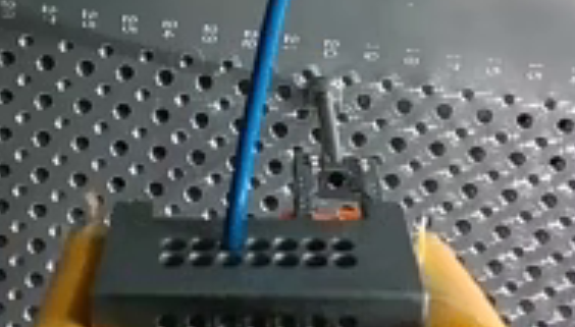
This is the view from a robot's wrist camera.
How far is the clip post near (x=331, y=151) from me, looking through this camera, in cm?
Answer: It's 37.2 cm away.
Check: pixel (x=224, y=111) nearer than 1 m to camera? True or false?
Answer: true
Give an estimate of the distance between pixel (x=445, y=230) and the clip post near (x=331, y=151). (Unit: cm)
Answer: About 13.2 cm apart.
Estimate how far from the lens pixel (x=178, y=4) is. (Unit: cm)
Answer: 44.2 cm or so.
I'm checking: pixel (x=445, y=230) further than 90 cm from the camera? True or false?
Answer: false
